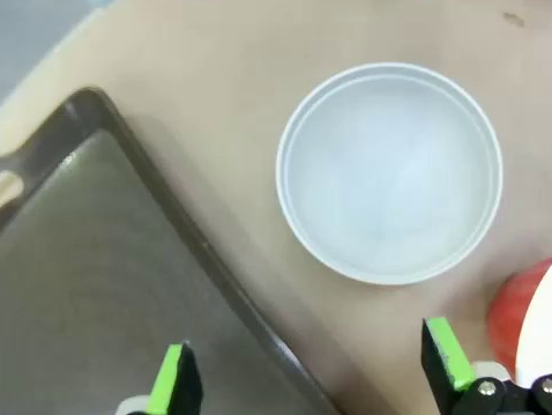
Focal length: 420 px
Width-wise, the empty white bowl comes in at 11.1 centimeters.
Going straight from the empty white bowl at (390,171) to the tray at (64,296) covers 23.6 centimeters.
